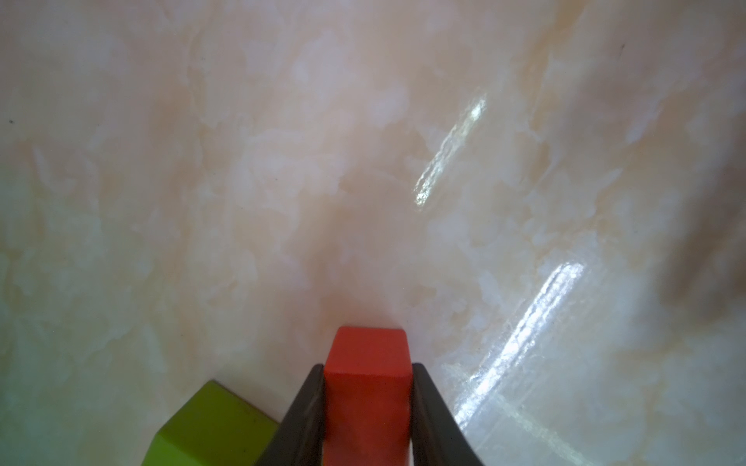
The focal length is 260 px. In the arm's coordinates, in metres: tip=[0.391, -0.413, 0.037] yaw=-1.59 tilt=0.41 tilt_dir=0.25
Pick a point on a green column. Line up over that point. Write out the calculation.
Green column: at (209, 428)
Going straight down, the gripper lands at: (368, 375)
Offset right in the picture ≈ -0.065 m
Offset up in the picture ≈ -0.025 m
Picture right, in the arm's axes = (cos(yaw), sin(yaw)) = (cos(-1.59), sin(-1.59)) = (-0.019, -1.000)
Picture up, in the arm's axes = (-sin(yaw), cos(yaw)) = (1.000, -0.019)
Move = offset right * picture right + offset up * picture up = -0.065 * (-0.019, -1.000) + (-0.025) * (1.000, -0.019) = (-0.024, 0.065) m
Target = tip + move = (0.391, -0.413) + (-0.024, 0.065) = (0.367, -0.348) m
Length of the move = sqrt((-0.024)^2 + 0.065^2) = 0.069 m
Lined up before moving (within 0.02 m)? 0.069 >= 0.02, so no
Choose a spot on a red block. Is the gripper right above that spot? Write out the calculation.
Red block: at (364, 355)
Going straight down, the gripper lands at: (368, 375)
Offset right in the picture ≈ -0.001 m
Offset up in the picture ≈ 0.010 m
Picture right, in the arm's axes = (cos(yaw), sin(yaw)) = (cos(-1.59), sin(-1.59)) = (-0.019, -1.000)
Picture up, in the arm's axes = (-sin(yaw), cos(yaw)) = (1.000, -0.019)
Move = offset right * picture right + offset up * picture up = -0.001 * (-0.019, -1.000) + 0.010 * (1.000, -0.019) = (0.010, 0.001) m
Target = tip + move = (0.391, -0.413) + (0.010, 0.001) = (0.401, -0.412) m
Length of the move = sqrt(0.010^2 + 0.001^2) = 0.010 m
Lined up (within 0.02 m)? 0.010 < 0.02, so yes
